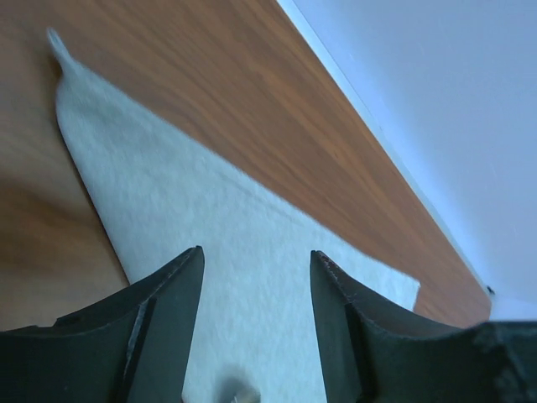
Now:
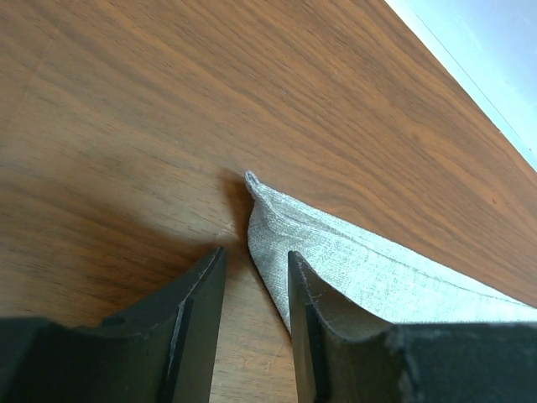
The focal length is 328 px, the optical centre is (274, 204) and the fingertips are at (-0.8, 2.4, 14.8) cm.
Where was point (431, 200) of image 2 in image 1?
[271, 136]
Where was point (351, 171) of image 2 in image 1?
[185, 85]
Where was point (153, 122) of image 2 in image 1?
out of view
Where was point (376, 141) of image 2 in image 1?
[215, 66]
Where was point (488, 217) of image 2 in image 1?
[329, 167]
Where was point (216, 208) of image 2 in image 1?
[20, 74]
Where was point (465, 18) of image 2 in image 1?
out of view
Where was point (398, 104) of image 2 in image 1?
[241, 39]
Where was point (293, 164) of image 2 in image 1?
[118, 59]
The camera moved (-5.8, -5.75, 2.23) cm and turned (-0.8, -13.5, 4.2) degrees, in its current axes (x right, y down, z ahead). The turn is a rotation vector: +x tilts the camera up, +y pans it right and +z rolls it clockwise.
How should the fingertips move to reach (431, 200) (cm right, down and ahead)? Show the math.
Same point in image 1: (271, 136)
Lens distortion: small
Corrected for the turn = (271, 136) rotated by (0.8, 13.5, -4.2) degrees = (344, 127)
Disparity in x = 344 − 431 = -87 px
Pixels from centre = 344 − 274 = 70 px
Depth = (focal length × move right − pixels from centre × move ahead) / disparity = (328 × (-5.8) − 70 × 2.23) / (-87) = (-1902.4 − 156.1) / (-87) = -2058.5 / (-87) = 23.7 cm
Right of the camera ≈ 11.5 cm
Down from the camera ≈ -0.3 cm
Offset = (right, down, depth) − fingertips = (11.5, -0.3, 23.7) − (-0.8, 2.4, 14.8) = (12.3, -2.7, 8.9) cm
Would the fingertips close on that exact spot? no
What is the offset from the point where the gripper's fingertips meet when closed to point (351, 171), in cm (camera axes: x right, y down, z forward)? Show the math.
Same point in image 1: (185, 85)
Lens distortion: small
Corrected for the turn = (185, 85) rotated by (0.8, 13.5, -4.2) degrees = (256, 88)
Disparity in x = 256 − 351 = -95 px
Pixels from centre = 256 − 274 = -18 px
Depth = (focal length × move right − pixels from centre × move ahead) / disparity = (328 × (-5.8) − (-18) × 2.23) / (-95) = (-1902.4 − (-40.14)) / (-95) = -1862.26 / (-95) = 19.6 cm
Right of the camera = (x − centre x) × depth / focal length = (351 − 274) × 19.6 / 328 = 4.6 cm
Down from the camera = (y − centre y) × depth / focal length = (171 − 204) × 19.6 / 328 = -2.0 cm
Offset = (right, down, depth) − fingertips = (4.6, -2.0, 19.6) − (-0.8, 2.4, 14.8) = (5.4, -4.4, 4.8) cm
Would the fingertips close on that exact spot? no
